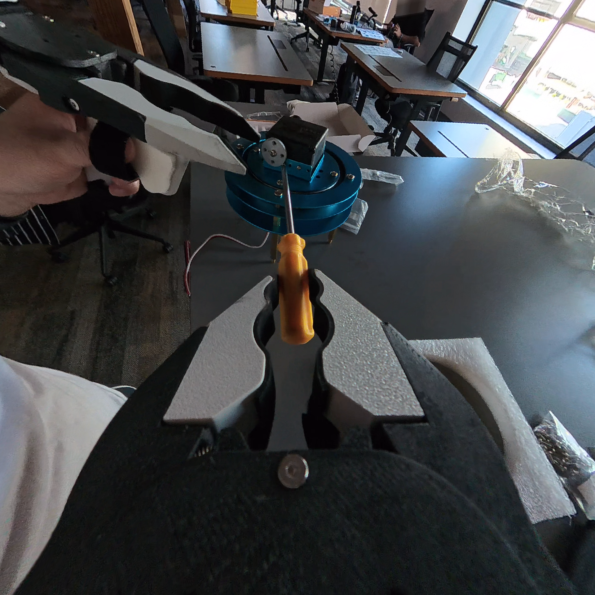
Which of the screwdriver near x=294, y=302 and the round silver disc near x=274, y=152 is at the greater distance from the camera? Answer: the round silver disc
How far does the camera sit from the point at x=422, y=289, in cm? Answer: 25.6 cm
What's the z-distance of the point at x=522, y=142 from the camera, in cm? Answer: 286.5 cm
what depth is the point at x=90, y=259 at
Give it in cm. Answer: 160.3 cm
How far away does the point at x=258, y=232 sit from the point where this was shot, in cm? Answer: 27.0 cm
